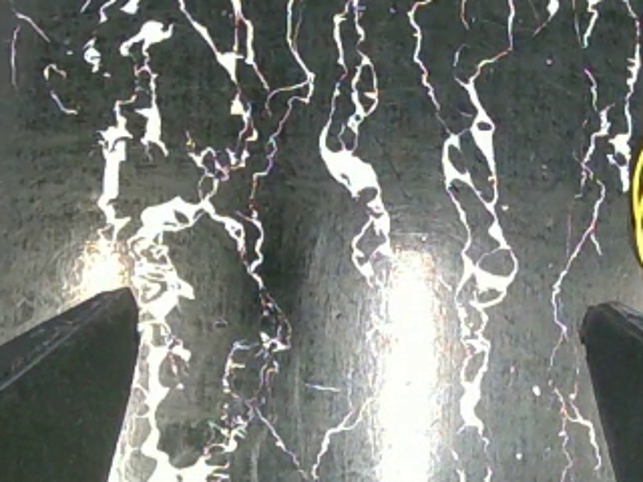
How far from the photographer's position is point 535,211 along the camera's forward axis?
0.350m

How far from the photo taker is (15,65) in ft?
1.087

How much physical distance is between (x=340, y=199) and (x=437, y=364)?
8.4cm

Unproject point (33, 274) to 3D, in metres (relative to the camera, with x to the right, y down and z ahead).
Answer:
(-0.118, 0.013, 0.331)

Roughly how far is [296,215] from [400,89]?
0.073 m

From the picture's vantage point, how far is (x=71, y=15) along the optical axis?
33.3 cm

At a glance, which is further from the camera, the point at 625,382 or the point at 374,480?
the point at 374,480

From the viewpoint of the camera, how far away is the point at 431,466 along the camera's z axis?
0.345 metres

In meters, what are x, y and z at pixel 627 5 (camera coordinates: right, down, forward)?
(0.144, -0.111, 0.355)

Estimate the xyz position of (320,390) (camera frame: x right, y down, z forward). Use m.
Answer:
(0.000, 0.064, 0.341)

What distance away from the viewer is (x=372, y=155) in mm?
344

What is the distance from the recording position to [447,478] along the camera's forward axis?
0.345m

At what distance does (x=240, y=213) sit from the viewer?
0.339 m

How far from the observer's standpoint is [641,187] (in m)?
0.354

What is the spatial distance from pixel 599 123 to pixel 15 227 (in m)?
0.260

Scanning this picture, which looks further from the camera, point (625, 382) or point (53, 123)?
point (53, 123)

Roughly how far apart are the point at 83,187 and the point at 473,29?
0.603 ft

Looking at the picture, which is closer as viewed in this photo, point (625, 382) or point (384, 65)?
point (625, 382)

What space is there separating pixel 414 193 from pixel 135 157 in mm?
121

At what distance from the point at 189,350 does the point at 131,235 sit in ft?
0.177

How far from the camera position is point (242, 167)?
33.9 cm
